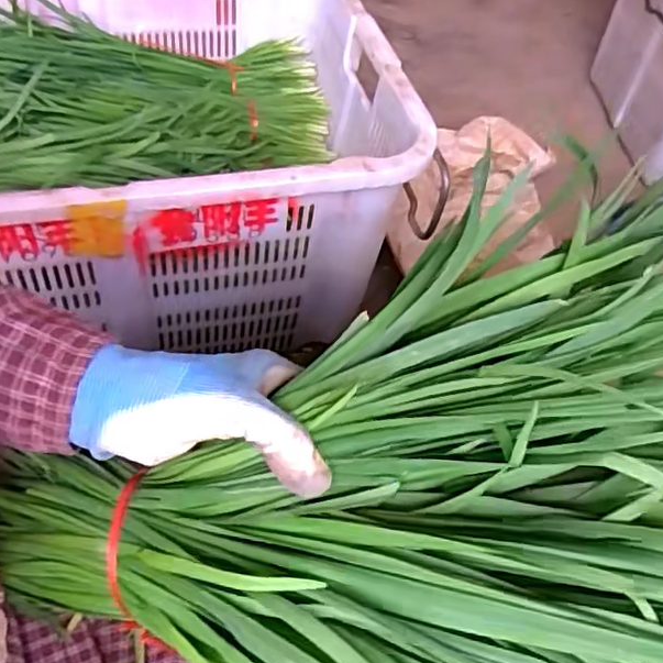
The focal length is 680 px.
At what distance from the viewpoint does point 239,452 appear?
343 mm

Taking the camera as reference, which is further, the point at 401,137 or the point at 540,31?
the point at 540,31

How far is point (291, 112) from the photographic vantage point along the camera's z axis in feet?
2.96

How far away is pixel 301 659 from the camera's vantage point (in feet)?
0.95

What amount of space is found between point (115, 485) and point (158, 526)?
0.121ft

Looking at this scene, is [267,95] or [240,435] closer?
[240,435]

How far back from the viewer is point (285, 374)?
0.36 meters

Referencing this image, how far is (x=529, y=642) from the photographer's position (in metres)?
0.28

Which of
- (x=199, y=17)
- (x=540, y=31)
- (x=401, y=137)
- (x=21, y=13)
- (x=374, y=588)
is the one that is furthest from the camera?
(x=540, y=31)

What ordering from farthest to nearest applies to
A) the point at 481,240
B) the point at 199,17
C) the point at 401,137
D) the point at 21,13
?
the point at 199,17 > the point at 21,13 > the point at 401,137 > the point at 481,240

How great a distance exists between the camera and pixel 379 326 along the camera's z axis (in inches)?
13.33

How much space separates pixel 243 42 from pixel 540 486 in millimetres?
800

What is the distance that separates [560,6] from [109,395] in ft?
5.18

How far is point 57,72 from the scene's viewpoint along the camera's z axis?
30.25 inches

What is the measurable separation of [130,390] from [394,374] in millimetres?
128

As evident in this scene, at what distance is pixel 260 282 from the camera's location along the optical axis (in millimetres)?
754

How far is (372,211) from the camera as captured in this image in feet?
2.39

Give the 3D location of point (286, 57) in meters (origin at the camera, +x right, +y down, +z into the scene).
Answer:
(-0.064, -0.385, 0.931)

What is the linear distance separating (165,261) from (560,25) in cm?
122.2

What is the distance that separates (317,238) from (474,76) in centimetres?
86.0

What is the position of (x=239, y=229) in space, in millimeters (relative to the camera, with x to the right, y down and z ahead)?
(-94, -105, 680)

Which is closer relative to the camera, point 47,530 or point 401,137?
point 47,530

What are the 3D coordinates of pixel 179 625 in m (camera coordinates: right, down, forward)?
(-0.072, 0.138, 0.328)
